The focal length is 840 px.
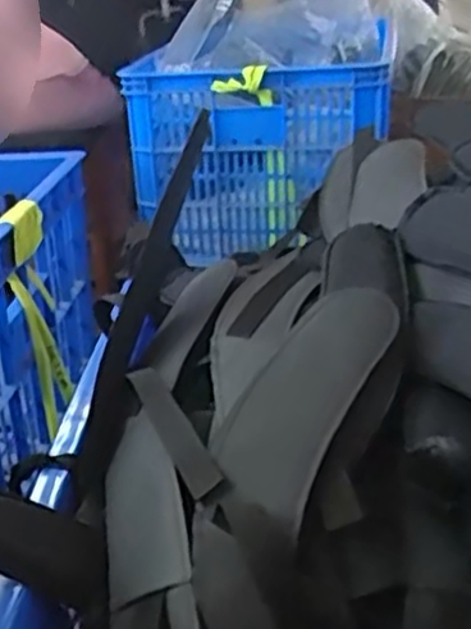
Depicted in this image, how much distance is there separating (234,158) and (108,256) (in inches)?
22.74

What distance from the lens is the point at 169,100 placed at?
4.136 feet

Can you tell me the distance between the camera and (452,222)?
704 millimetres

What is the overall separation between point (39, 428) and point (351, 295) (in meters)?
0.579

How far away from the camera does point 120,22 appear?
6.016 ft

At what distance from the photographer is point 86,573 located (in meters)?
0.584

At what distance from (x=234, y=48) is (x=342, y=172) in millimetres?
444

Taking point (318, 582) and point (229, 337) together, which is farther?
point (229, 337)

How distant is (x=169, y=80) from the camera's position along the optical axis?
1.234 meters

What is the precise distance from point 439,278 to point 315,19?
74.2 cm

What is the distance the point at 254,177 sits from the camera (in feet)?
4.269

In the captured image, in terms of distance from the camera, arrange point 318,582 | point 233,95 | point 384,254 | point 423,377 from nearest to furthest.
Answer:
1. point 318,582
2. point 423,377
3. point 384,254
4. point 233,95

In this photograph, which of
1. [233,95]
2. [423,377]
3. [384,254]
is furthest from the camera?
[233,95]

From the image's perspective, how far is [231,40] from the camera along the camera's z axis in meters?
1.253

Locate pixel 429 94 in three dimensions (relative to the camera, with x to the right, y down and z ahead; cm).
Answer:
(44.9, -51.5, 202.1)

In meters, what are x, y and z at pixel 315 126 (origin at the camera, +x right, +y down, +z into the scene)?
(0.115, -0.275, 1.249)

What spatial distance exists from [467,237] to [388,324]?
4.83 inches

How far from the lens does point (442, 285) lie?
68.5cm

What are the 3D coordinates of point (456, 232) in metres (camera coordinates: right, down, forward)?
(0.176, -0.066, 0.699)

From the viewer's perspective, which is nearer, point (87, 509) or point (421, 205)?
point (87, 509)

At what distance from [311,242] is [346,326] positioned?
0.700 ft

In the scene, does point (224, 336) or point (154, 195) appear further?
point (154, 195)

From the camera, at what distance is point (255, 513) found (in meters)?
0.546
